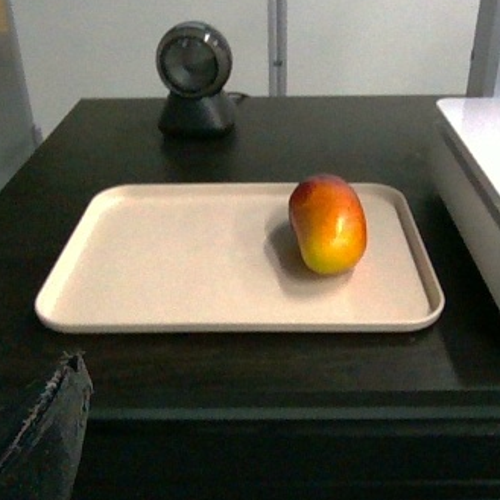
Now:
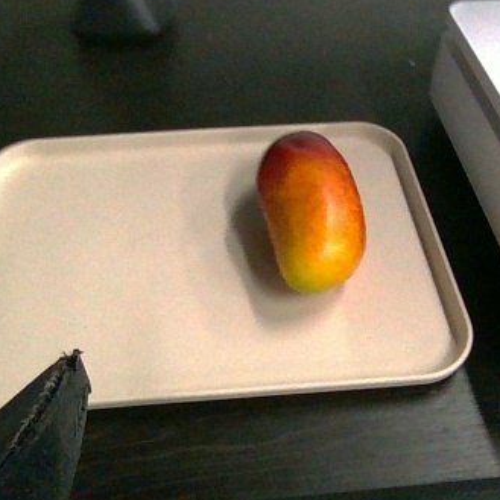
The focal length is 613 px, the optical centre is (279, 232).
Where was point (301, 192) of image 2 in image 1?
[319, 202]
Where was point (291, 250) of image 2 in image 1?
[309, 238]
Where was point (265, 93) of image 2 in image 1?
[302, 169]
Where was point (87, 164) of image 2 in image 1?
[165, 204]
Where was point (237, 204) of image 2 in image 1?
[275, 229]
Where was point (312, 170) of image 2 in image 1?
[328, 191]
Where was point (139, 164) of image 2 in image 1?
[203, 205]
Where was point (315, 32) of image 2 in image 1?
[344, 135]
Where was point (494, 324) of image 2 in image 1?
[468, 306]
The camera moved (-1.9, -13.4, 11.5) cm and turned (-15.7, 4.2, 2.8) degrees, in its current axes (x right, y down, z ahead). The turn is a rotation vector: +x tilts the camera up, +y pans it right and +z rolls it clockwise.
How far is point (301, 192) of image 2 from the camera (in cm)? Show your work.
In image 1: (319, 202)
Lens distortion: small
Without the rotation = (319, 202) rotated by (15.7, -4.2, -2.8) degrees = (269, 26)
Disparity in y = 26 - 192 = -166 px
Pixels from centre = 26 - 232 = -206 px
Depth = (focal length * move down - pixels from centre * move ahead) / disparity = (613 * (-13.4) - (-206) * 11.5) / (-166) = (-8214.2 - (-2369)) / (-166) = -5845.2 / (-166) = 35.2 cm
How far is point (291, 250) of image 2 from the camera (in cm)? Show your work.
In image 1: (309, 238)
Lens distortion: small
Without the rotation = (309, 238) rotated by (15.7, -4.2, -2.8) degrees = (260, 66)
Disparity in y = 66 - 250 = -184 px
Pixels from centre = 66 - 232 = -166 px
Depth = (focal length * move down - pixels from centre * move ahead) / disparity = (613 * (-13.4) - (-166) * 11.5) / (-184) = (-8214.2 - (-1909)) / (-184) = -6305.2 / (-184) = 34.3 cm
